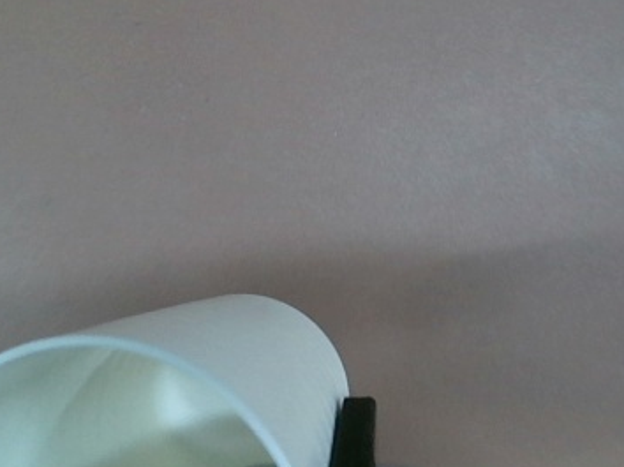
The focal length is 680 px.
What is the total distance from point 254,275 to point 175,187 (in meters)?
0.047

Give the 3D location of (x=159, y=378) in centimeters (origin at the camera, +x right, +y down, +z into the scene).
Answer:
(-4.5, 4.3, 21.2)

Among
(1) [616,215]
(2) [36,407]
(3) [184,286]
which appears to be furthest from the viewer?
(3) [184,286]

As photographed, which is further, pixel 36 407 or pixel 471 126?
pixel 471 126

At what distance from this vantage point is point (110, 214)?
0.916 feet

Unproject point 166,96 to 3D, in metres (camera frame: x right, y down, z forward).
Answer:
(-0.057, -0.055, 0.275)

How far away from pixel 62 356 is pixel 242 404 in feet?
0.249

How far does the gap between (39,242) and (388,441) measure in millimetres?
158

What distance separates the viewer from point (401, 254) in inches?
10.38

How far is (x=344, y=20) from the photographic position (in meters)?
0.264

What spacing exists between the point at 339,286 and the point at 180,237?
0.065 m

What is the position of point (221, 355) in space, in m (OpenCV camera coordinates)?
(-0.017, 0.023, 0.136)

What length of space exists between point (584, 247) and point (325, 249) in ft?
0.327

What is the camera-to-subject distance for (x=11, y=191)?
285 mm

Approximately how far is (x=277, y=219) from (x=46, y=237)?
0.306 feet

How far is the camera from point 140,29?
0.275 m

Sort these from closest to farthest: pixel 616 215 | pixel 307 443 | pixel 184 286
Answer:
pixel 307 443 → pixel 616 215 → pixel 184 286

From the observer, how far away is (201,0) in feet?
0.891

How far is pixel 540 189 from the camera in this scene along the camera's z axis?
0.255 m

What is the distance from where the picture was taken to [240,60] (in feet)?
0.886

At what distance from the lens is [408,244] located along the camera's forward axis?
0.863 feet

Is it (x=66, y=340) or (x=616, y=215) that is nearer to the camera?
(x=66, y=340)

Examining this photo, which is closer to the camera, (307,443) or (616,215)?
(307,443)
